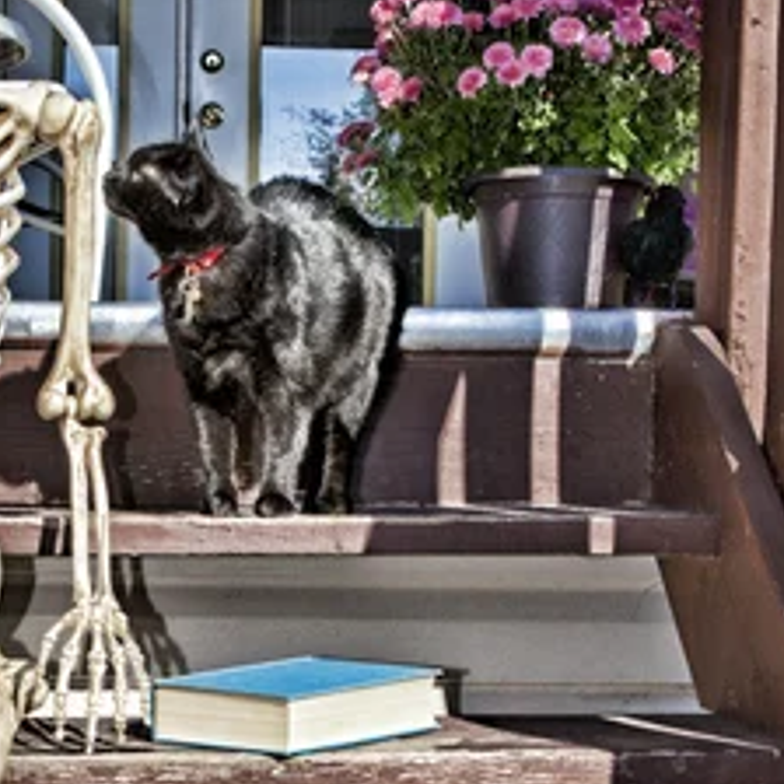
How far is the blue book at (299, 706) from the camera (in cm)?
179.0
